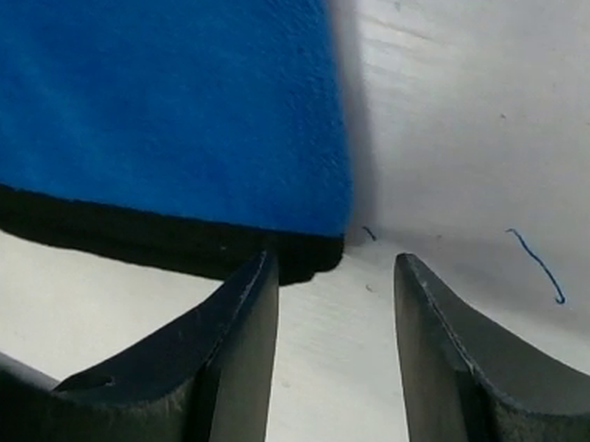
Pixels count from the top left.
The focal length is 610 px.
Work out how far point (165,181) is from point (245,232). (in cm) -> 2.9 cm
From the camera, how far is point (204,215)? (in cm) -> Estimated at 18.9 cm.
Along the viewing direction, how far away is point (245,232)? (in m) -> That's 0.184 m.
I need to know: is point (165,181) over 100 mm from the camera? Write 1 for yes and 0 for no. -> 1
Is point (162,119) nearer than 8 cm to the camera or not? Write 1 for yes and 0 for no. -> 0
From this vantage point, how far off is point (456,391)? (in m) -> Estimated at 0.073 m.
